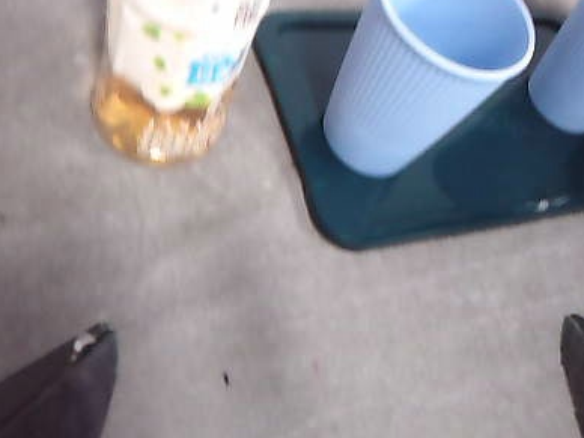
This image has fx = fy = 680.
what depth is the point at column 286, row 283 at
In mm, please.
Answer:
345 mm.
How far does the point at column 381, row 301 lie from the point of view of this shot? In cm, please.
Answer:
36 cm.
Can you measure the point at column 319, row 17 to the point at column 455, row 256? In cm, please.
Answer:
17 cm.
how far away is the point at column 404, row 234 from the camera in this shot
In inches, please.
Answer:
15 in.
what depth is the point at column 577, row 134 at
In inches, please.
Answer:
18 in.
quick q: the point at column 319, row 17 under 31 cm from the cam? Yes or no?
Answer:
No.
